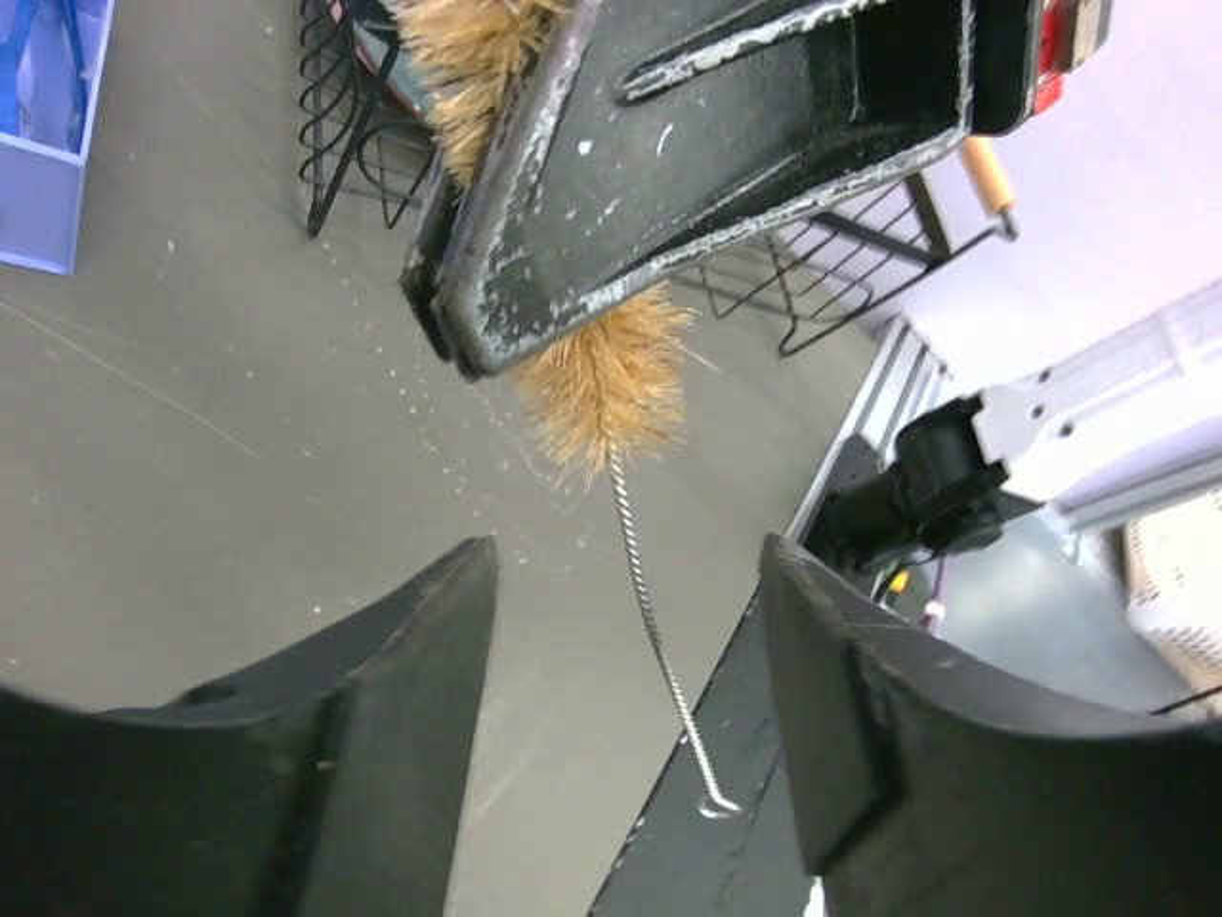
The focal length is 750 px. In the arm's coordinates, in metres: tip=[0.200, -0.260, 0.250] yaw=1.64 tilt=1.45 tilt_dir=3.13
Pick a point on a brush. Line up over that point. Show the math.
Brush: pixel (600, 392)
Spot straight below the gripper: (335, 748)
Offset right in the picture: about -0.029 m, ignoring height (the point only appears right of the landing spot because of the viewpoint)
Offset up in the picture: about 0.003 m
Picture right, in the arm's axes = (cos(yaw), sin(yaw)) = (cos(1.64), sin(1.64)) = (-0.069, 0.998)
Picture up, in the arm's axes = (-sin(yaw), cos(yaw)) = (-0.998, -0.069)
Move = offset right * picture right + offset up * picture up = -0.029 * (-0.069, 0.998) + 0.003 * (-0.998, -0.069) = (-0.001, -0.029) m
New position = tip + move = (0.200, -0.260) + (-0.001, -0.029) = (0.199, -0.289) m
Distance to move = sqrt((-0.001)^2 + (-0.029)^2) = 0.029 m
Already lined up (within 0.02 m)? 0.029 >= 0.02, so no
